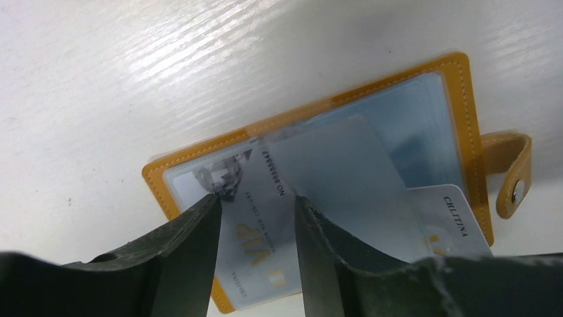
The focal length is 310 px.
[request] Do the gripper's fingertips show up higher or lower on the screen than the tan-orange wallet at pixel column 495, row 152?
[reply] Lower
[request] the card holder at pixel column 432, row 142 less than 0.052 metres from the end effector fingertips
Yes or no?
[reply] No
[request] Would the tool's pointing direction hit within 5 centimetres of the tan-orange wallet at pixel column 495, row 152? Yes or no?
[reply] No
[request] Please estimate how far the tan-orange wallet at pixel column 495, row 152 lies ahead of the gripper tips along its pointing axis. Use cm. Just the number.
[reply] 1.5
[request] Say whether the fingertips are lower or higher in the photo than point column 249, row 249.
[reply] Higher
